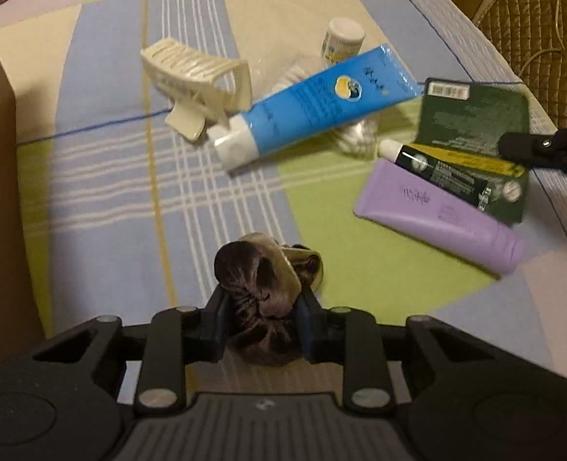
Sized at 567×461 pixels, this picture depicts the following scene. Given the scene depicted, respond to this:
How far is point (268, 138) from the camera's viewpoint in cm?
20.2

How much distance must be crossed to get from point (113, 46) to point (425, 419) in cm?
32.1

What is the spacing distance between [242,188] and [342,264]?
0.074m

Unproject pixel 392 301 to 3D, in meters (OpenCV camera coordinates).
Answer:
(0.063, 0.041, 0.200)

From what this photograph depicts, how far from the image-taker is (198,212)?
8.08 inches

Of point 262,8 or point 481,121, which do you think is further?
point 262,8

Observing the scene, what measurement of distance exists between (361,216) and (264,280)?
0.101 m

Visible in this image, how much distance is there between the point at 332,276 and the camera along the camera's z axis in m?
0.201

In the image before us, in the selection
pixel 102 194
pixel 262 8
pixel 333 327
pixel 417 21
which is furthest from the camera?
pixel 417 21

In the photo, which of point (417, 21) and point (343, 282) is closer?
point (343, 282)

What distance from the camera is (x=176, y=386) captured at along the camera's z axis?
0.218 ft

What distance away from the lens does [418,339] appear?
0.280 ft

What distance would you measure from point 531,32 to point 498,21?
0.337ft

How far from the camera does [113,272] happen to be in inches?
7.16

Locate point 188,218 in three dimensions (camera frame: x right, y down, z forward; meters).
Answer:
(-0.054, -0.007, 0.203)

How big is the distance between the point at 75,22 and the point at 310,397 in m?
0.363

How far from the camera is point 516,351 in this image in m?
0.196

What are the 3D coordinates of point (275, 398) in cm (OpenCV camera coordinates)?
(-0.1, 3.2, 6.3)

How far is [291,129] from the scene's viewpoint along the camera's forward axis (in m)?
0.204

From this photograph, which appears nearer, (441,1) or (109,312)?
(109,312)

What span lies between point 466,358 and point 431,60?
1.037ft

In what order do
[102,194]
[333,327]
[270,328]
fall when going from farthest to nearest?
[102,194] → [270,328] → [333,327]

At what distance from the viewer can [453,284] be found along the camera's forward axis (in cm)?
21.0
